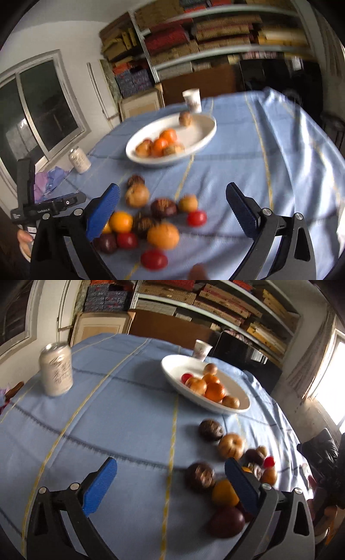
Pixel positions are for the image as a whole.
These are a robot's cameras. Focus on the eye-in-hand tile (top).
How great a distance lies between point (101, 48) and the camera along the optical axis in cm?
128.2

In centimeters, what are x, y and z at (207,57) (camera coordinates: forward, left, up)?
(113.7, -36.0, 93.8)

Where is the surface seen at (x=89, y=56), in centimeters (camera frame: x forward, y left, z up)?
(115.0, 108.2, 115.9)

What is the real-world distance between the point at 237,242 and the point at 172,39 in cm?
142.8

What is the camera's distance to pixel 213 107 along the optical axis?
531 mm

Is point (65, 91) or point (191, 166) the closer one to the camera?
point (191, 166)

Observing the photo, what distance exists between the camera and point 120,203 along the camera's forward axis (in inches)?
9.40

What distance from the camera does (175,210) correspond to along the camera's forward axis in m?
0.18

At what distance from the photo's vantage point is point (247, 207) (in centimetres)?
7.1

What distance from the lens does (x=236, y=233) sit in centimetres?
13.0

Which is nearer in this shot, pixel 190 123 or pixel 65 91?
pixel 190 123

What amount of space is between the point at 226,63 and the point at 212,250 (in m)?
1.45

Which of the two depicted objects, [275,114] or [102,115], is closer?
[275,114]

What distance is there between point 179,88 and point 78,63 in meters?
1.30

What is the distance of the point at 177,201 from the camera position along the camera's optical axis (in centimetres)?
21.1

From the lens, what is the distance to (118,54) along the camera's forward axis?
131.0 centimetres

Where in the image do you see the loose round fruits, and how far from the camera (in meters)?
[151, 218], 0.174 meters

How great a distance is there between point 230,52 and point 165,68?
0.72m
